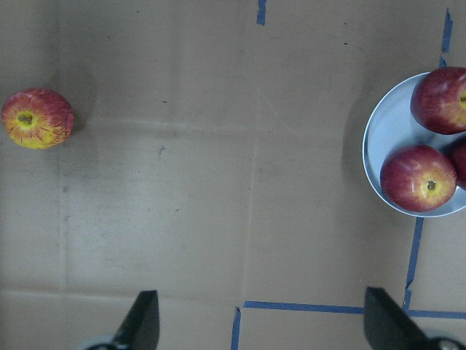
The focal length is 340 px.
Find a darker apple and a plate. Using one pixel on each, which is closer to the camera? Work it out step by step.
Darker apple: at (439, 95), depth ≈ 36.6 cm
Plate: at (392, 127), depth ≈ 43.2 cm
Depths: 36.6 < 43.2
Closer to the camera: darker apple
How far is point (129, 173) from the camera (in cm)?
43.9
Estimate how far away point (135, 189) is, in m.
0.443
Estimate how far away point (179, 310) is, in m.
0.469
